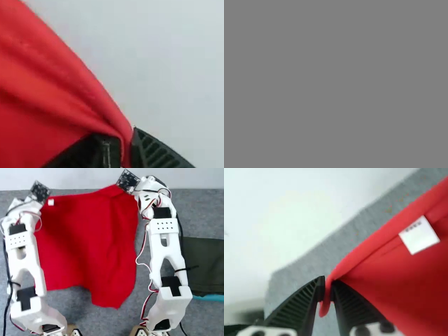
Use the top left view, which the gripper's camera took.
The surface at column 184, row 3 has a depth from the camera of 22.0 cm.
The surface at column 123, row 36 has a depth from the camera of 22.0 cm.
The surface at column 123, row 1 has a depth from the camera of 21.8 cm.
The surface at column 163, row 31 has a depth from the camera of 22.1 cm.
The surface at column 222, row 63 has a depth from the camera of 22.4 cm.
